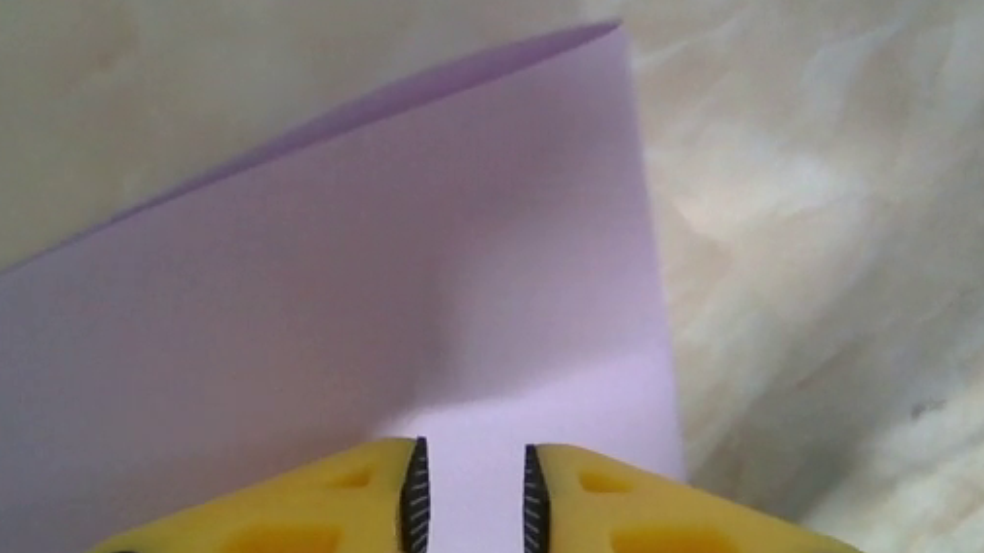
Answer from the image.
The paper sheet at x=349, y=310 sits 26 mm from the gripper's fingertips.
